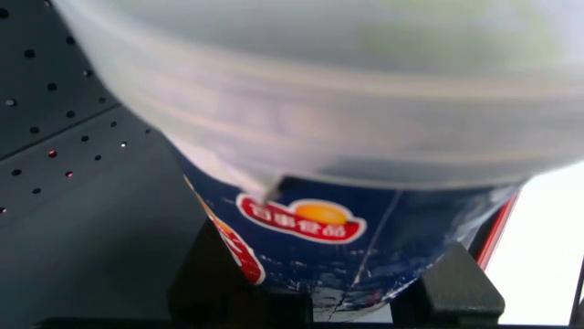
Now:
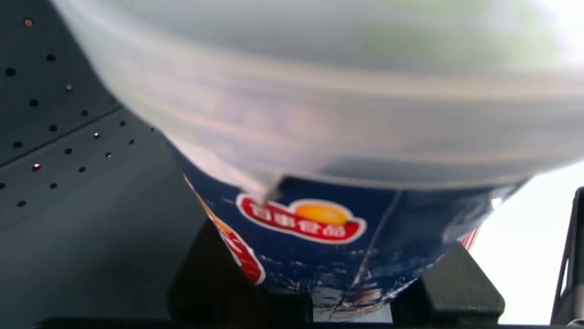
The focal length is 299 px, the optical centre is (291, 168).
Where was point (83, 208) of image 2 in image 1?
[97, 197]
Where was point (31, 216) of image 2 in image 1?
[46, 203]
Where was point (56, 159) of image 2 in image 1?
[72, 146]
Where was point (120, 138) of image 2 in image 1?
[137, 127]
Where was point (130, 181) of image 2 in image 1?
[144, 171]
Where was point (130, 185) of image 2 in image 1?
[145, 175]
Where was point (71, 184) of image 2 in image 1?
[86, 172]
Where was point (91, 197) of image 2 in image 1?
[106, 187]
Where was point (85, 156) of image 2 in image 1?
[101, 144]
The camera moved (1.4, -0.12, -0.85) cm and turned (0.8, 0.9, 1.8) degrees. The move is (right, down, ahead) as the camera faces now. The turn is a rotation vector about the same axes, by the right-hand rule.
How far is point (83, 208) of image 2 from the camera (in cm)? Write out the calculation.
In image 1: (97, 197)
Lens distortion: small
Without the rotation = (97, 197) rotated by (-0.8, -0.9, -1.8) degrees = (91, 208)
Parallax in x = 91 − 83 = 8 px, too small to triangulate
Estimated depth ≈ 27.7 cm
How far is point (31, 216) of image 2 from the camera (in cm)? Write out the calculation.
In image 1: (46, 203)
Lens distortion: small
Without the rotation = (46, 203) rotated by (-0.8, -0.9, -1.8) degrees = (39, 216)
Parallax in x = 39 − 31 = 8 px, too small to triangulate
Estimated depth ≈ 25.7 cm
